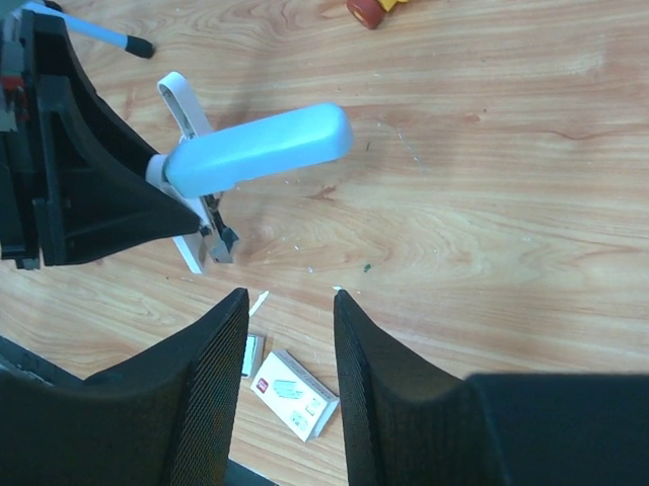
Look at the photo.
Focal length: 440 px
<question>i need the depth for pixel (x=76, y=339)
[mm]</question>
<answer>426 mm</answer>
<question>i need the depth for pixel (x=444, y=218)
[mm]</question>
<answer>276 mm</answer>
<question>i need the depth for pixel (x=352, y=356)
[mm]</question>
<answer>91 mm</answer>
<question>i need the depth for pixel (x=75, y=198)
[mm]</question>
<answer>208 mm</answer>
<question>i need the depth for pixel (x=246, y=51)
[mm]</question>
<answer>394 mm</answer>
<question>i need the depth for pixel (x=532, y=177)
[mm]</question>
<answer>256 mm</answer>
